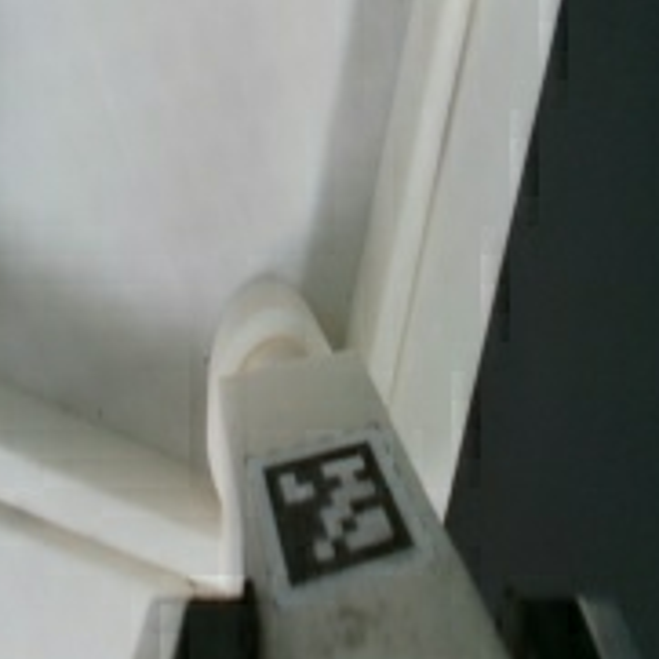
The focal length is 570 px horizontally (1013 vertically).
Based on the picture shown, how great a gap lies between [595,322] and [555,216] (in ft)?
0.084

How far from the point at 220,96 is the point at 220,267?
25mm

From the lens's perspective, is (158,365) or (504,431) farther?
(504,431)

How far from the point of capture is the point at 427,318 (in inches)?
5.61

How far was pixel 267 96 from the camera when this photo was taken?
15.3 centimetres

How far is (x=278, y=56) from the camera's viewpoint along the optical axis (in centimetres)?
15.3

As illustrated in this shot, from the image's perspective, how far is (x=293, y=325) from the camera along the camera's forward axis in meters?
0.136

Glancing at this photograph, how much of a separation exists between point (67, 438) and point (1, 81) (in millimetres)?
50

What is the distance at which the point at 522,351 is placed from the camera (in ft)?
0.595

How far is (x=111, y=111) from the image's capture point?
0.145 metres

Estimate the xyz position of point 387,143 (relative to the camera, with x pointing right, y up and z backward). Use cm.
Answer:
(1.6, 2.9, -15.8)

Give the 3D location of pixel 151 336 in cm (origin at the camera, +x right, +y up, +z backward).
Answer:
(-4.7, -0.1, -15.3)

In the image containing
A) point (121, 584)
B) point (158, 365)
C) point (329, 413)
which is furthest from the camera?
point (158, 365)

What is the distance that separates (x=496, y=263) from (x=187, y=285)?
0.081m

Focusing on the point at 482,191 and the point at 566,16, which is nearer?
the point at 482,191

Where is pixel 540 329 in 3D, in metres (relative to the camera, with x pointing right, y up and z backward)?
(0.067, 0.000, -0.182)

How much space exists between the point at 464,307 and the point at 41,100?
0.108 metres

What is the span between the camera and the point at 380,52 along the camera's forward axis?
0.518ft

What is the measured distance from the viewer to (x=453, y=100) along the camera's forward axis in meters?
0.138

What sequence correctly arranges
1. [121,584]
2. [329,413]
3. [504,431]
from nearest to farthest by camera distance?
[329,413]
[121,584]
[504,431]

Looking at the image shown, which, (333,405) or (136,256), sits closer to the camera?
(333,405)

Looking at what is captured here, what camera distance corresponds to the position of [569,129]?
176 mm

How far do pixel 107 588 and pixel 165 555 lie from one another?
1.3 centimetres
